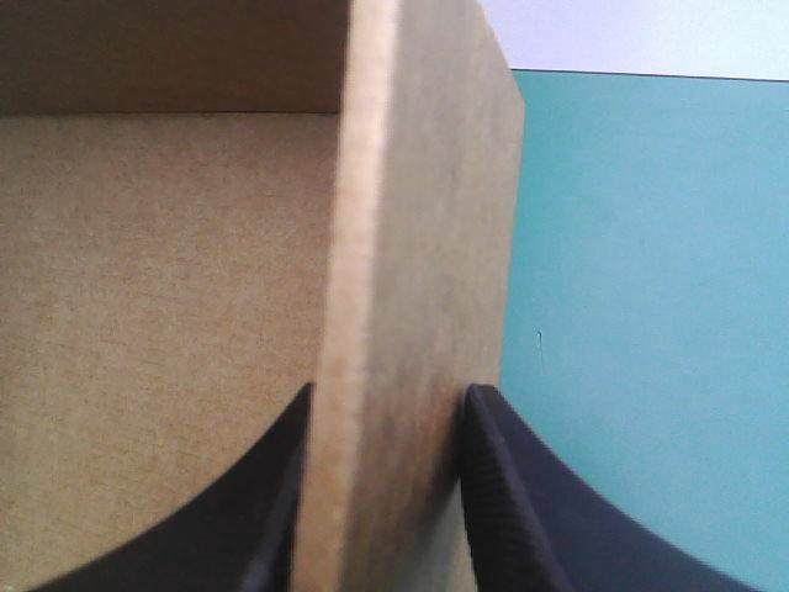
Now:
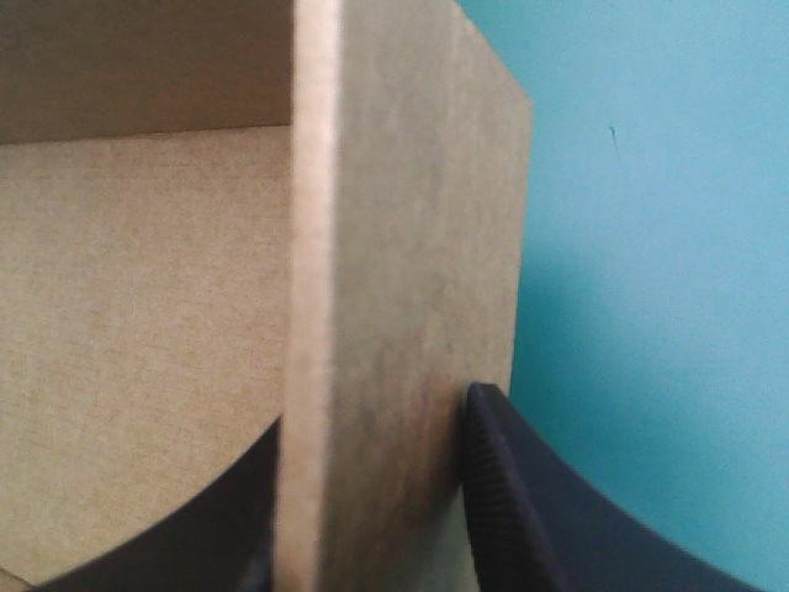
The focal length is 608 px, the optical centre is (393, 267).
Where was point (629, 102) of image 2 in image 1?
[551, 317]
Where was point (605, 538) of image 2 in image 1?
on the gripper
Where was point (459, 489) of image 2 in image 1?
moved
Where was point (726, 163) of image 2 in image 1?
[609, 371]
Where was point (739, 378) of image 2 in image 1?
hidden
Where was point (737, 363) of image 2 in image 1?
hidden
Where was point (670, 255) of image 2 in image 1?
[565, 429]
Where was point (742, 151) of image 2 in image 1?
[620, 365]
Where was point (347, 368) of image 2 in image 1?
moved
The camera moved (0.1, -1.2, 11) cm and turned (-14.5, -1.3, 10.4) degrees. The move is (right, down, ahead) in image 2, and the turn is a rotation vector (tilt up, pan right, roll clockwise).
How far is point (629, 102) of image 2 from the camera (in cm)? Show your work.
Match in image 1: (551, 317)
Lens distortion: small
Corrected for the turn = (551, 317) rotated by (14.5, 1.3, -10.4) degrees = (561, 131)
Disparity in x = 561 - 629 = -68 px
Pixels from centre = 561 - 393 = 168 px
Depth = (focal length · move right - pixels from centre · move ahead) / disparity = (608 · 0.1 - 168 · 11) / (-68) = (60.8 - 1848) / (-68) = -1787.2 / (-68) = 26.3 cm
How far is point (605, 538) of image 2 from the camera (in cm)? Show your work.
Match in image 1: it moves with the camera, so can't triangulate
Depth by eye ≈ 7.1 cm
